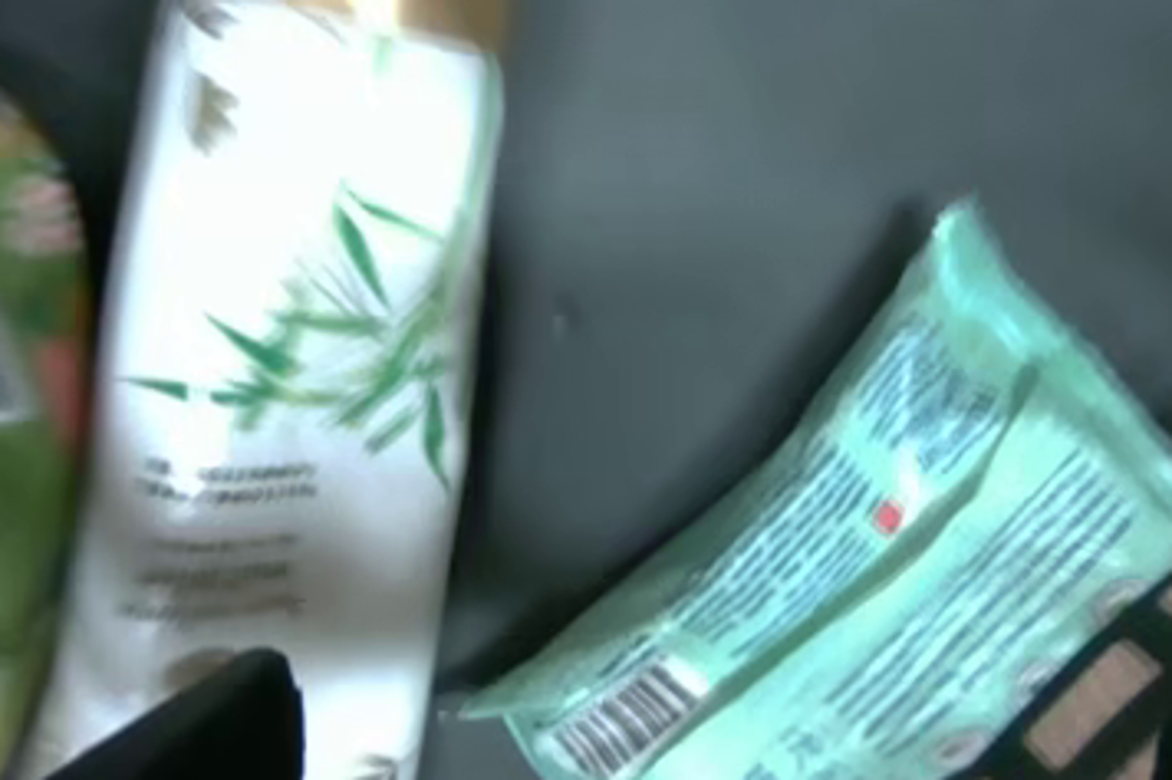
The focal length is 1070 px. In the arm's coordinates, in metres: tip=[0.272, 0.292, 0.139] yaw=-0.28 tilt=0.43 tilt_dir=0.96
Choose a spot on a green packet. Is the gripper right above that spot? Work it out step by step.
Green packet: at (827, 643)
Where the gripper would land: (622, 471)
Offset right in the picture ≈ 0.033 m
Offset up in the picture ≈ -0.024 m
Picture right, in the arm's axes = (cos(yaw), sin(yaw)) = (cos(-0.28), sin(-0.28)) = (0.961, -0.276)
Picture up, in the arm's axes = (-sin(yaw), cos(yaw)) = (0.276, 0.961)
Move = offset right · picture right + offset up · picture up = 0.033 · (0.961, -0.276) + (-0.024) · (0.276, 0.961) = (0.025, -0.032) m
New position = tip + move = (0.272, 0.292) + (0.025, -0.032) = (0.297, 0.260) m
Length of the move = √(0.025² + (-0.032)²) = 0.041 m
Lined up (within 0.02 m)? 0.041 ≥ 0.02, so no
